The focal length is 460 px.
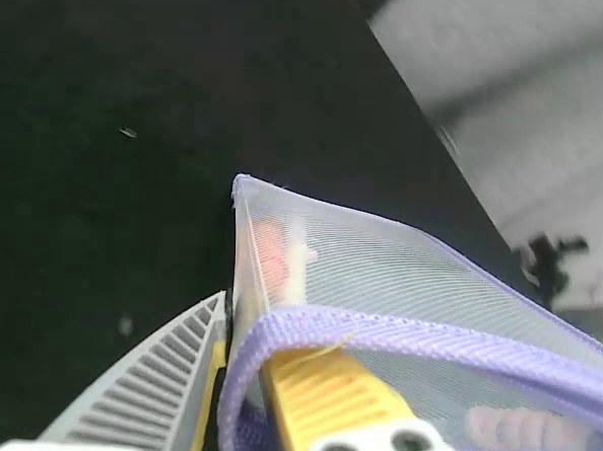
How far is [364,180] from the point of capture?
1.208ft

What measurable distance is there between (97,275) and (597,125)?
0.576m

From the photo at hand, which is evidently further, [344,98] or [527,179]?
[527,179]

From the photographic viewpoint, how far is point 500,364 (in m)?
0.118

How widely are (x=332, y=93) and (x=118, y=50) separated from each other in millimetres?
167

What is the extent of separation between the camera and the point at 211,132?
302 mm

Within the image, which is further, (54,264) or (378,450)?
(54,264)

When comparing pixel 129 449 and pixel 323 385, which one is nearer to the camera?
pixel 129 449

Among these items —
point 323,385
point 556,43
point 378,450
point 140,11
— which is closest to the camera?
point 378,450

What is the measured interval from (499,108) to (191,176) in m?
0.516

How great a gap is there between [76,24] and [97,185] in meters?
0.101

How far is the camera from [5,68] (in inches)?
9.46

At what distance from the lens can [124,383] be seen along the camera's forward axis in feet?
0.309

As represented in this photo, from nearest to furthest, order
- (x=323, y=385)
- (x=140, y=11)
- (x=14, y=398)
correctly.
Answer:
(x=323, y=385) < (x=14, y=398) < (x=140, y=11)

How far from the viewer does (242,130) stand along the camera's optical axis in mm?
317

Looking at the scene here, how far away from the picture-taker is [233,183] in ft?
0.964

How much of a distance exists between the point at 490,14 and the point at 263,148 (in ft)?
1.197

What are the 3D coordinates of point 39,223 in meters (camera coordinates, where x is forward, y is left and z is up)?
(0.231, 0.134, 0.001)

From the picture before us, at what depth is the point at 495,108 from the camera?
65.7 centimetres

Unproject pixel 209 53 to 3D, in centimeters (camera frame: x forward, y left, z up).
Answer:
(31.9, 6.4, 12.0)

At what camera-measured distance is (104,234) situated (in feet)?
0.812

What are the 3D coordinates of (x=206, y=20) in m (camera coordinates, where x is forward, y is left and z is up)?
(0.325, 0.067, 0.145)

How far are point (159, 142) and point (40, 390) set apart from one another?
0.150 metres
